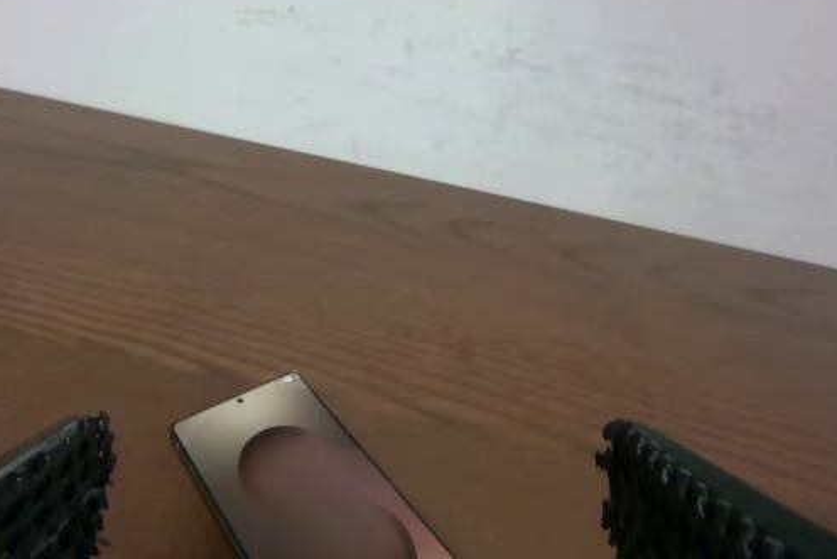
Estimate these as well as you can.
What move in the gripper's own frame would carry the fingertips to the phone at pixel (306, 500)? 3.0 centimeters to the left, 14.3 centimeters down, 10.9 centimeters forward
